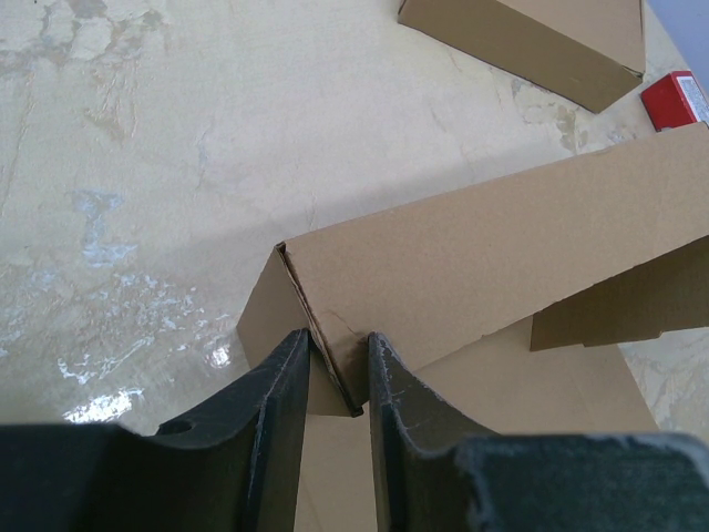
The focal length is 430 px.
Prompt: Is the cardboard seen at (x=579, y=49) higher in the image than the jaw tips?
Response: yes

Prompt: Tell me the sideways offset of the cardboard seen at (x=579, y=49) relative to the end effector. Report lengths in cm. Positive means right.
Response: +23.1

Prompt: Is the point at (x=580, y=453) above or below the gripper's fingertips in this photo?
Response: below

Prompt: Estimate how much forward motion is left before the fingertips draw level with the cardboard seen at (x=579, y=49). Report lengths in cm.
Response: 37.1

